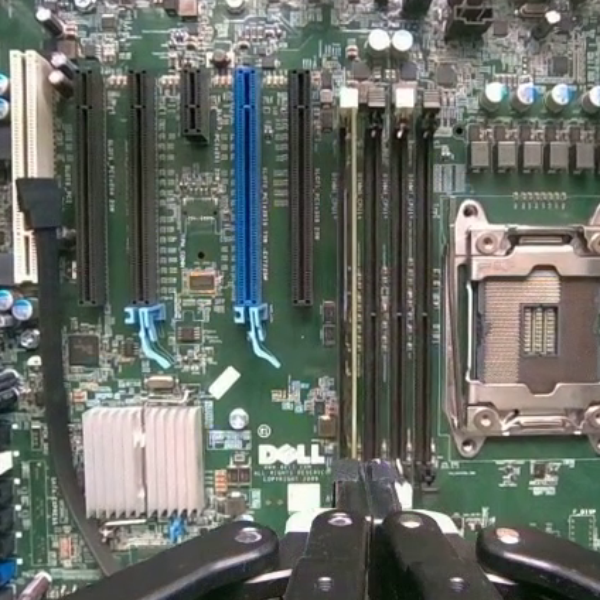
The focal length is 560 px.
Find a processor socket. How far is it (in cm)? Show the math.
Pixel: (539, 296)
Endpoints: (536, 227), (540, 433)
Size in the image = √((540 - 536)² + (433 - 227)²) = 206 px
Actual size ≈ 8.2 cm
Distance = focal length · actual size / size in the image = 560 · 8.2 / 206 = 22.3 cm
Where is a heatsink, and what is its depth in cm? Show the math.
Pixel: (143, 466)
Endpoints: (83, 463), (202, 459)
Size in the image = √((202 - 83)² + (463 - 459)²) = 119 px
Actual size ≈ 4.5 cm
Distance = focal length · actual size / size in the image = 560 · 4.5 / 119 = 21.2 cm
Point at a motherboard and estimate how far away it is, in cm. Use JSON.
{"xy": [351, 186], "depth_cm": 21.5}
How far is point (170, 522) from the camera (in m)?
0.223
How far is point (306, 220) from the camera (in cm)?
21.7
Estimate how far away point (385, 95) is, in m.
0.219
